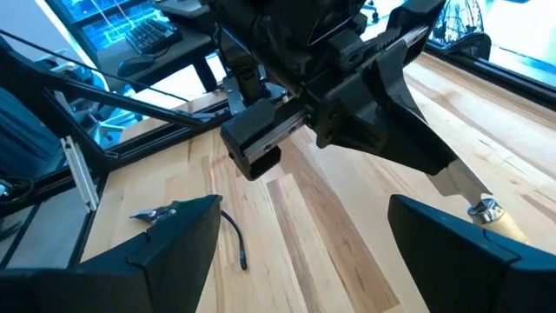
### Length of the straight line joining point (281, 98) and point (203, 24)?
1) 29.4 cm
2) 51.7 cm
3) 16.7 cm
4) 9.5 cm
2

### Which is more close to camera, point (283, 221) or point (189, 114)?
1) point (189, 114)
2) point (283, 221)
2

### How far is point (135, 103) from where the picture was taken?
1) 427.1 cm
2) 53.4 cm
3) 106.8 cm
4) 213.6 cm
2

### point (524, 146) or point (203, 24) nearer to camera
1) point (203, 24)
2) point (524, 146)
2

### Say the depth of point (281, 98).
1) 58.6 cm
2) 125.0 cm
3) 266.7 cm
1

### I'd like the distance from the camera to point (195, 163).
1) 30.0 cm
2) 53.6 cm
2

### Please estimate how far point (189, 114) lies from point (135, 103).
1) 6.3 cm
2) 3.9 cm
3) 10.3 cm
3

### Judging from the image, how far is point (524, 146) from point (195, 163)?
1) 51.0 cm
2) 80.3 cm
1

